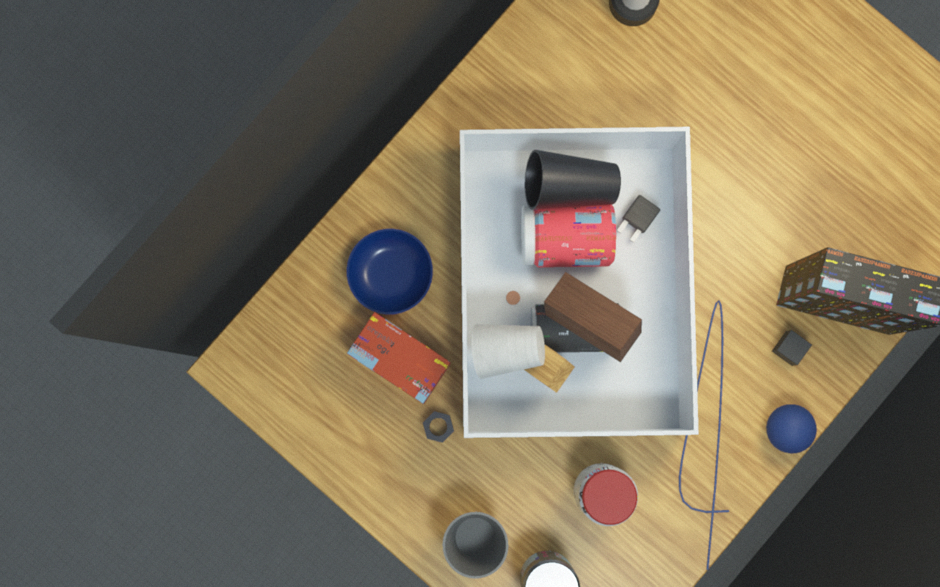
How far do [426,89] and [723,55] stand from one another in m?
0.505

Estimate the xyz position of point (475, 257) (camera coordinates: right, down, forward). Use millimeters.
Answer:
(8, -49, 1791)

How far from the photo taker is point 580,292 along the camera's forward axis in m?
1.670

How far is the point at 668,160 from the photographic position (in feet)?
5.913

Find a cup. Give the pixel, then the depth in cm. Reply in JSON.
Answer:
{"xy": [569, 181], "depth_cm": 166.7}

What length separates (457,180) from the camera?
5.917 ft

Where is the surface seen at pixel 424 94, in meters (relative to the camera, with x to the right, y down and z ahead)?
(-0.074, -0.325, 2.107)

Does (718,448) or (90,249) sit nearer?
(718,448)

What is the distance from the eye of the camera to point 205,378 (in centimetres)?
178.0

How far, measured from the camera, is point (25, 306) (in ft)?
8.732

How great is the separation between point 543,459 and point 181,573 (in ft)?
3.739

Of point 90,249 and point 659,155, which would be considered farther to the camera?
point 90,249

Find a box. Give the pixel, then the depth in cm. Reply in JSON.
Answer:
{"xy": [399, 358], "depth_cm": 171.4}

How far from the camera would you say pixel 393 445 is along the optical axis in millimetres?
1772

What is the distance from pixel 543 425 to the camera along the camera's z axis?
177.1 cm

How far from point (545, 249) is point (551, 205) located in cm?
6.5

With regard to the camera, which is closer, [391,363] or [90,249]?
[391,363]

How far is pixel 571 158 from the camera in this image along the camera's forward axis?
1686 mm

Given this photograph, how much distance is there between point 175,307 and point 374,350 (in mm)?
279
